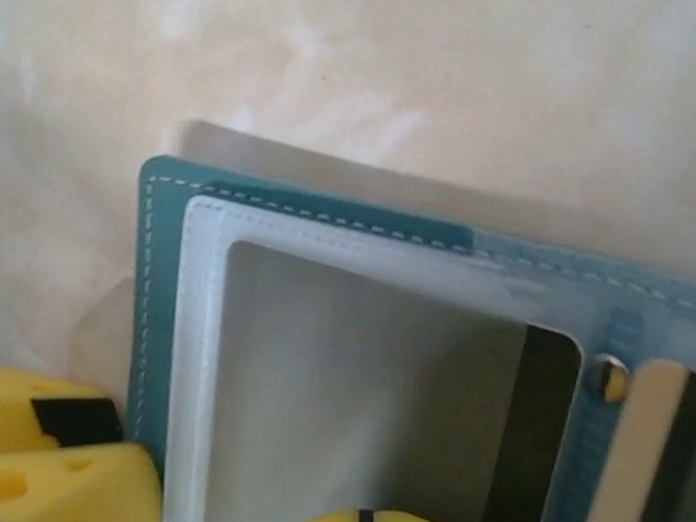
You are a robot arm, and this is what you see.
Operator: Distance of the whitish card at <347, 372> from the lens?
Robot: ~96 millimeters
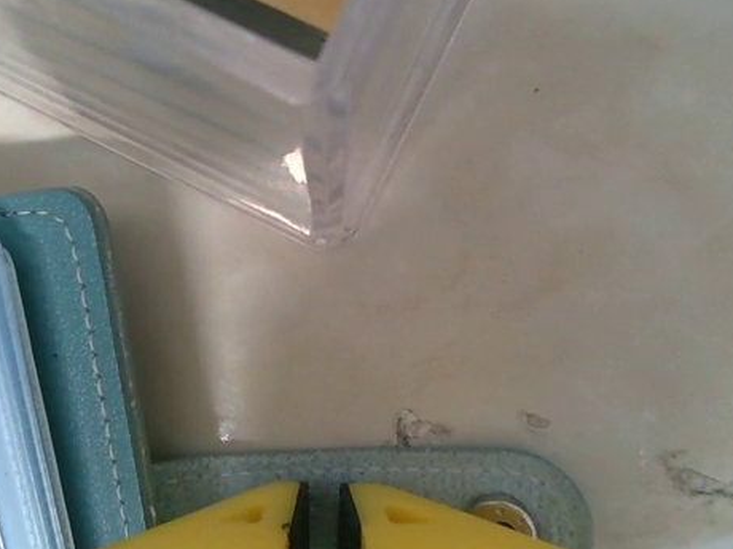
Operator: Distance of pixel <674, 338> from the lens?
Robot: ~84 millimeters
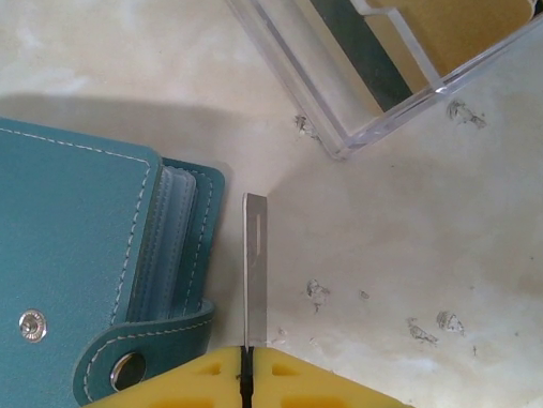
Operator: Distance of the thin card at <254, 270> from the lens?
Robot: ~139 millimeters
